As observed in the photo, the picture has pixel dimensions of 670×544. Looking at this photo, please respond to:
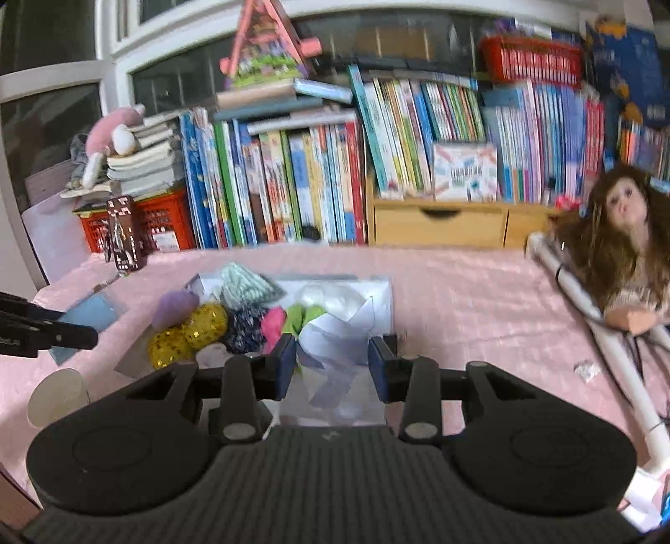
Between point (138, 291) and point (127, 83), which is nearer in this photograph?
point (138, 291)

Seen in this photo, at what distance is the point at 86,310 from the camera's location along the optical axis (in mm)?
443

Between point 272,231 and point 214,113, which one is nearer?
point 214,113

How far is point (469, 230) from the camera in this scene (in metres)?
0.511

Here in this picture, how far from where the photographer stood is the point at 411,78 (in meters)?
0.474

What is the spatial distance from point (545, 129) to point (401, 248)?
1.186 ft

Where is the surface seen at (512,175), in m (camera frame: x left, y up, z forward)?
(-0.320, 0.162, 0.470)

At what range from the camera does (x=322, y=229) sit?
623mm

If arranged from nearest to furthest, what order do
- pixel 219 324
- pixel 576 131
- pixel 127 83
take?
pixel 219 324 → pixel 576 131 → pixel 127 83

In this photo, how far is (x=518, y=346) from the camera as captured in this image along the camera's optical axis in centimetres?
30.7

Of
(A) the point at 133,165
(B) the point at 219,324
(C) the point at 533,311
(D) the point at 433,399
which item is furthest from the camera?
(A) the point at 133,165

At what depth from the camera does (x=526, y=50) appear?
0.378 meters

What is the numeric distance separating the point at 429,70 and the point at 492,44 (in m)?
0.143

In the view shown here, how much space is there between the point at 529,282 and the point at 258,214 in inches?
20.11

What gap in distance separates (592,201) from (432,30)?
559 millimetres

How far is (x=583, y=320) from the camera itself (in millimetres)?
316

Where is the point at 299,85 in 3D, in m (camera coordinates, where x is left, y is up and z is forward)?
(0.057, 0.320, 0.483)

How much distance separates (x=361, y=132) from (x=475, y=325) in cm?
36.6

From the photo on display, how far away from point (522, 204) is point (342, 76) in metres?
0.404

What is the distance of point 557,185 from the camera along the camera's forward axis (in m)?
0.465

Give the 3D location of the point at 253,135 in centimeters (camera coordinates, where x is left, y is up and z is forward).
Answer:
(14.7, 24.7, 53.7)

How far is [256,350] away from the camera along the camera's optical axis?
0.335 metres

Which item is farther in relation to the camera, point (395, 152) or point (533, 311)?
point (395, 152)
